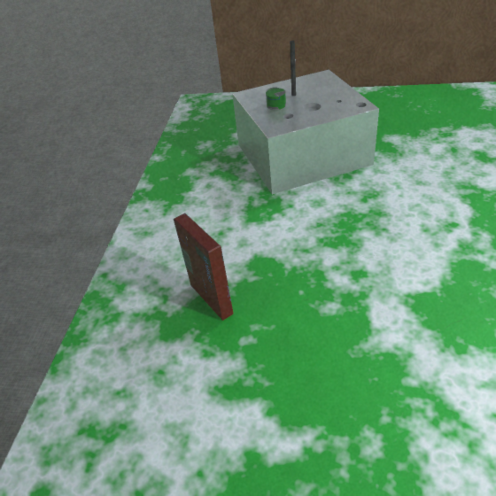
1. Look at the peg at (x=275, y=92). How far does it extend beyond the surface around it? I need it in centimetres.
1.4 centimeters.
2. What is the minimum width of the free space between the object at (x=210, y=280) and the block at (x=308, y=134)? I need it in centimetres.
13.5 centimeters.
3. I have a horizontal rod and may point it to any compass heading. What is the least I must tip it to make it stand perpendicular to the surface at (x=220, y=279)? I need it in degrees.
0 degrees.
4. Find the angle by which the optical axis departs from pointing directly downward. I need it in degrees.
47 degrees.
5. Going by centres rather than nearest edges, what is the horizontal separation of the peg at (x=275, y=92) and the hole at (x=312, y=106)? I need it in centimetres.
3.8 centimeters.
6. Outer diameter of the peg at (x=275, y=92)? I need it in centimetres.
2.1 centimeters.
